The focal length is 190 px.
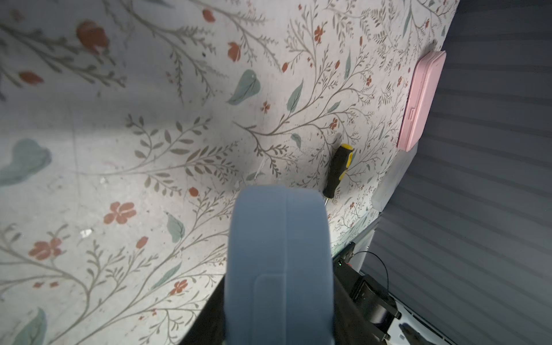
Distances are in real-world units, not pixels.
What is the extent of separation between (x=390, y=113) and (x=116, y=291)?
463 millimetres

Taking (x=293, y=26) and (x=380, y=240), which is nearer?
(x=293, y=26)

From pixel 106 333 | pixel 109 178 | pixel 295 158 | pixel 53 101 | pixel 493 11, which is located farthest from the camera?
pixel 493 11

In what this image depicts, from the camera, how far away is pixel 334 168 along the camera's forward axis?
0.935ft

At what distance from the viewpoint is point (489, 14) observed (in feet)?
1.396

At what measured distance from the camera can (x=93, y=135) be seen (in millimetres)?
104

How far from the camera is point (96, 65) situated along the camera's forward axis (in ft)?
0.312

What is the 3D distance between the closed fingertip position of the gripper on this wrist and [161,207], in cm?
10.0

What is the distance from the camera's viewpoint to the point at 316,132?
0.790 feet

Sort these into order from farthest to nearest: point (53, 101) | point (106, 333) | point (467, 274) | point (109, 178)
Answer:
point (467, 274) → point (106, 333) → point (109, 178) → point (53, 101)

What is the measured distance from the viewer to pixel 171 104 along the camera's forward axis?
0.123 m

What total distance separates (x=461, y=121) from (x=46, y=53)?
70.4cm

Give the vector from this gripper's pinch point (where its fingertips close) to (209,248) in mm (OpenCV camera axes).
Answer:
(-64, 19, 94)

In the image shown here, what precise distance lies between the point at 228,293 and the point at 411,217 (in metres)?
0.712

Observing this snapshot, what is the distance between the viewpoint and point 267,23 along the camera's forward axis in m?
0.146

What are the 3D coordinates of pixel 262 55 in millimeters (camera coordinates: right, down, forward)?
(-10, -87, 153)

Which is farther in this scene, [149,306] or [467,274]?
[467,274]

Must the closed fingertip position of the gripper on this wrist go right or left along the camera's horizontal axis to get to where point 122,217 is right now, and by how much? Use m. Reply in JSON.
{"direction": "left", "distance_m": 0.101}

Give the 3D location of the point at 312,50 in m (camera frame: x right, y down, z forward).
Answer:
(0.036, -0.111, 0.187)

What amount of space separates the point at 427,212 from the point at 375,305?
0.349 m

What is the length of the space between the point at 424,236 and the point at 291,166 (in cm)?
60.3

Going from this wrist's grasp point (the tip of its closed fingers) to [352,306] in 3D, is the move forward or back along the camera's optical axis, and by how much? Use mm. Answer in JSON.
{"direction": "back", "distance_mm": 24}

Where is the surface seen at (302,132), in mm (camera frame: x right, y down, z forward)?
(32, -43, 222)

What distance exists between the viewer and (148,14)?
3.97 inches

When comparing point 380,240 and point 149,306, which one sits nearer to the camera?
point 149,306

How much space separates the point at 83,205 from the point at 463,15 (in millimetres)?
747

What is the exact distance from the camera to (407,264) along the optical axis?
64.6cm
